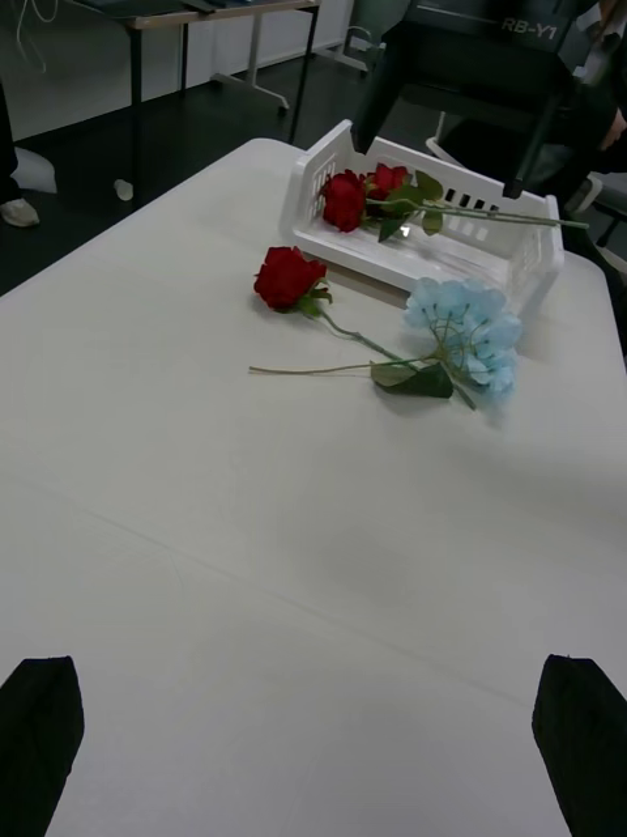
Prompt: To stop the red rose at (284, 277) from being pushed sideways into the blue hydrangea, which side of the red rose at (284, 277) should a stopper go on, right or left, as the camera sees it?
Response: Right

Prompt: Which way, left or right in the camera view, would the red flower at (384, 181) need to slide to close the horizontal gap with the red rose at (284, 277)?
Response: Left

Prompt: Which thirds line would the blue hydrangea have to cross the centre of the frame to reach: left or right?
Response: Left

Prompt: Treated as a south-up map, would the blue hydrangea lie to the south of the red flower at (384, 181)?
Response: No

